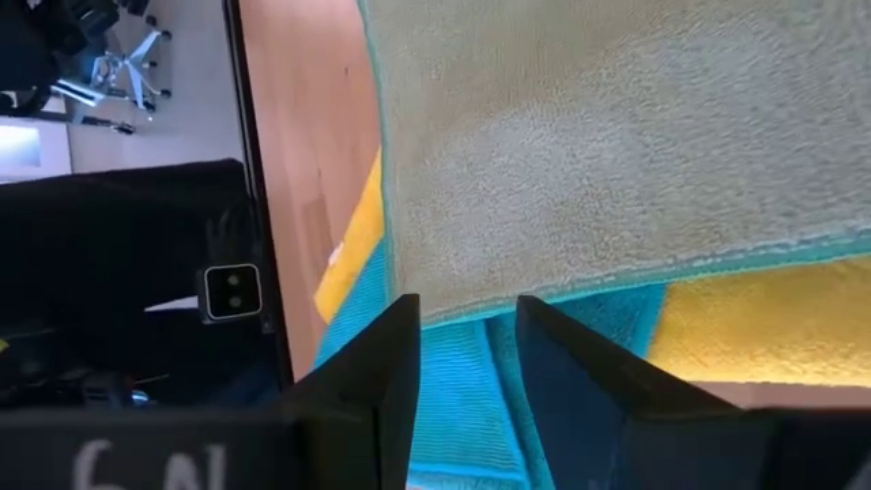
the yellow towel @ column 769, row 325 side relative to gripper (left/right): Right.
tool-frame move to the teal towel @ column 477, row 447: Right by 1.1 centimetres, down by 11.9 centimetres and forward by 7.6 centimetres.
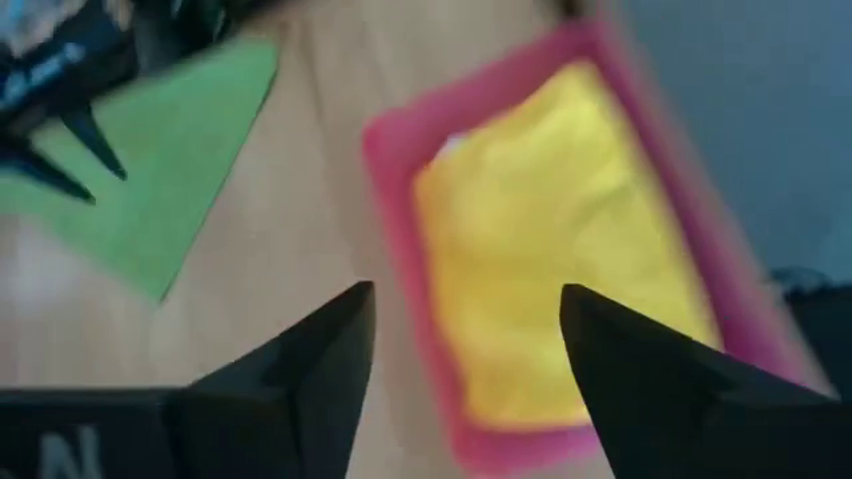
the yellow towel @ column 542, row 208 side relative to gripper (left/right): Right.
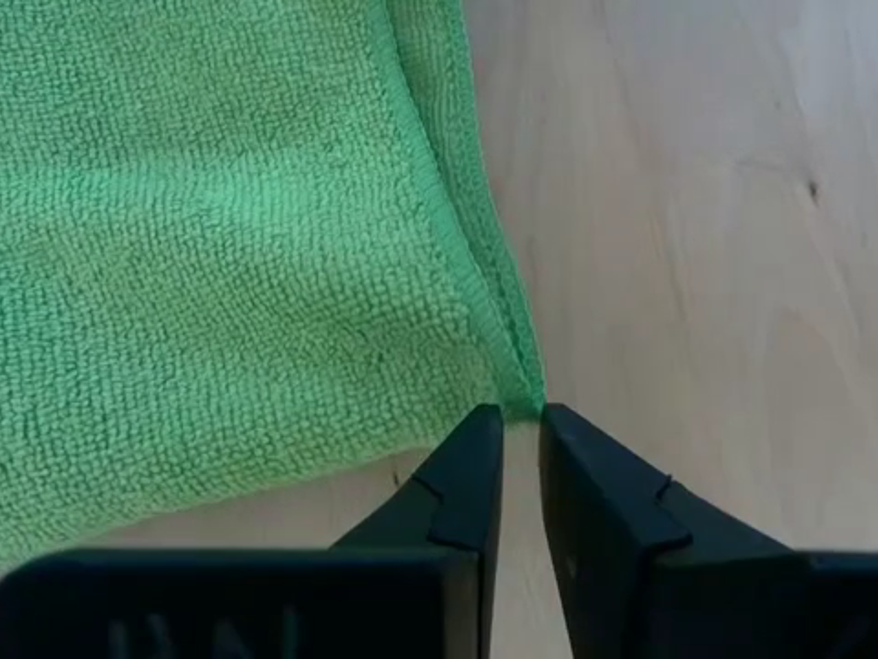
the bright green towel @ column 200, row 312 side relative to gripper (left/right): Left.
